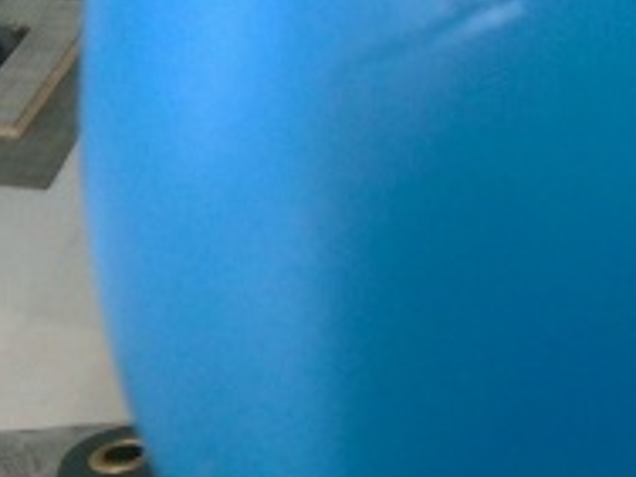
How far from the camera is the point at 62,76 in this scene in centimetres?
155.7

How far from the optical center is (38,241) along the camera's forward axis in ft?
4.259

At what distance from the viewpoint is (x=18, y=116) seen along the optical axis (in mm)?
1465

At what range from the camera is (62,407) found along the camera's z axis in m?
1.090

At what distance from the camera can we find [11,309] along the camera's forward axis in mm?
1216
